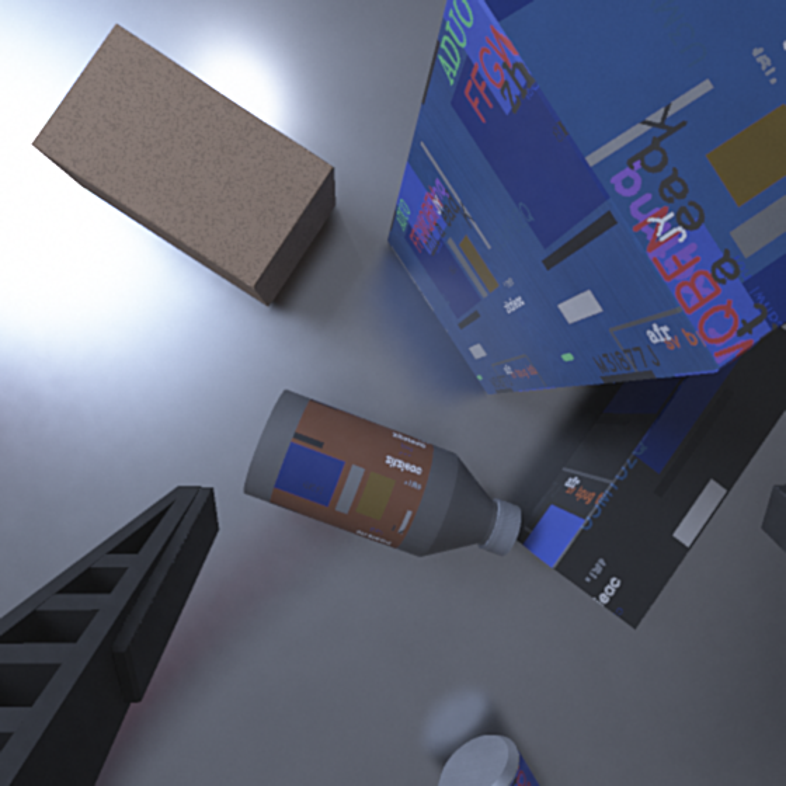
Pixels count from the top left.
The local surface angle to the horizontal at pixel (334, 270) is 0 degrees.
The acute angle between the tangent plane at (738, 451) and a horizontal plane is 0 degrees.
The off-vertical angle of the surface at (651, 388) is 0 degrees.
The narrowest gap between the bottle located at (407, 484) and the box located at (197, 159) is 2.1 inches.
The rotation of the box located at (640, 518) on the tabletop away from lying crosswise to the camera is 53 degrees.
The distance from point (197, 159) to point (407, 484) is 7.8 inches.
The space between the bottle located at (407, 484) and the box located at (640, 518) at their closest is 0.6 inches.
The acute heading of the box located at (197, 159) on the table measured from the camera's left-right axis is 32 degrees.
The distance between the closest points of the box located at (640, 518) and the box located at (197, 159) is 8.2 inches.
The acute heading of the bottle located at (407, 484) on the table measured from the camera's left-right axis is 21 degrees.
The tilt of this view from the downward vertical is 5 degrees.
